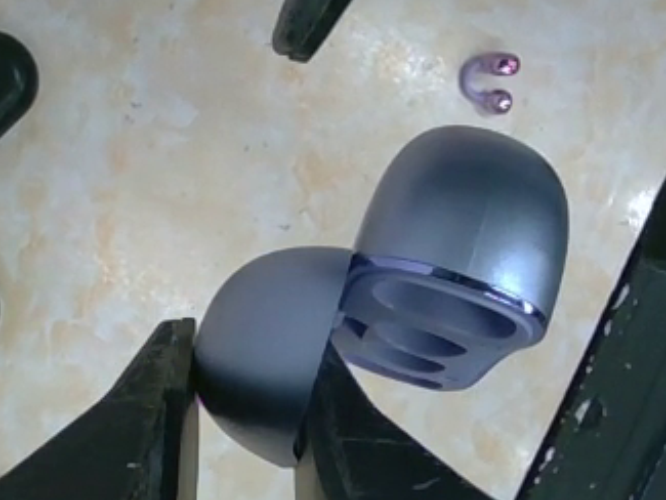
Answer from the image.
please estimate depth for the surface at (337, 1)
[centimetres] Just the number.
10.1
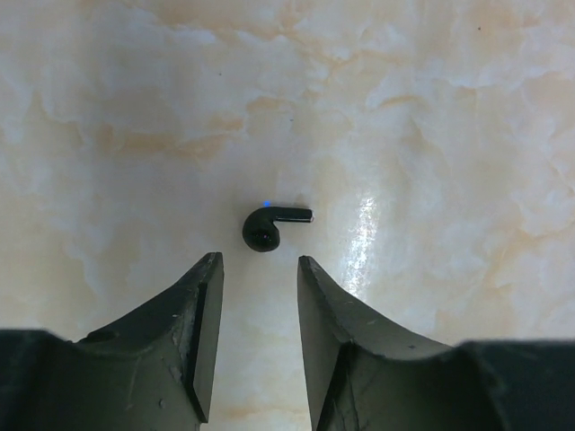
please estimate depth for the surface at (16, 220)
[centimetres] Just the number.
14.8
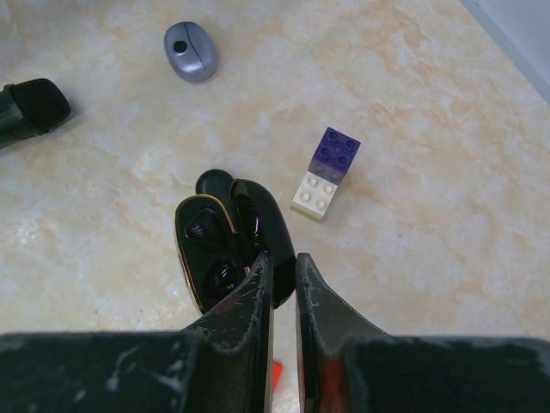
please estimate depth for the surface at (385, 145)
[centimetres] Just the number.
39.5
